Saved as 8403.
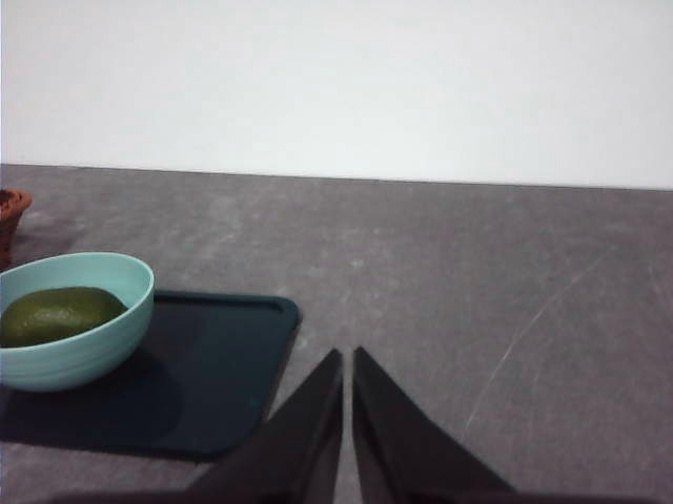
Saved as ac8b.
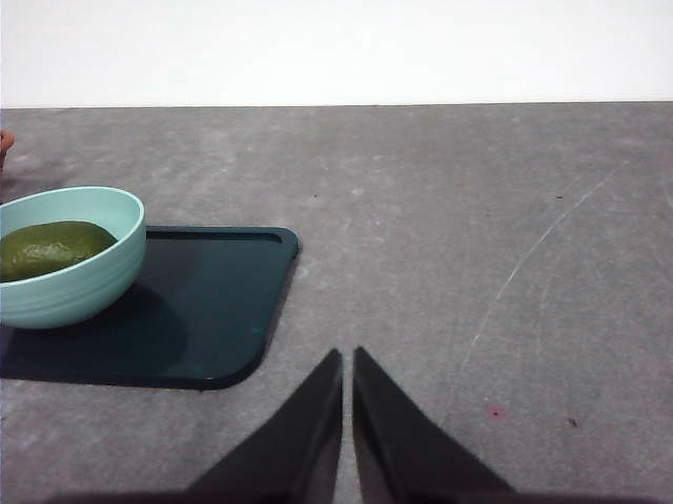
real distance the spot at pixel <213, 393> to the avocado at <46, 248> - 141mm
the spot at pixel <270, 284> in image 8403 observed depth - 442mm
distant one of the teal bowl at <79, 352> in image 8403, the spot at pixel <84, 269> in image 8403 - The spot at pixel <84, 269> in image 8403
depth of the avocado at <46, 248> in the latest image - 294mm
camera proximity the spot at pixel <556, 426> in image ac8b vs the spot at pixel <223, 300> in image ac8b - The spot at pixel <556, 426> in image ac8b
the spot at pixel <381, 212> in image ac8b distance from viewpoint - 425mm
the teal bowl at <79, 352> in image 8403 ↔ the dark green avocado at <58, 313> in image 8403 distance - 46mm
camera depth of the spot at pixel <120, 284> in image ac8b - 294mm
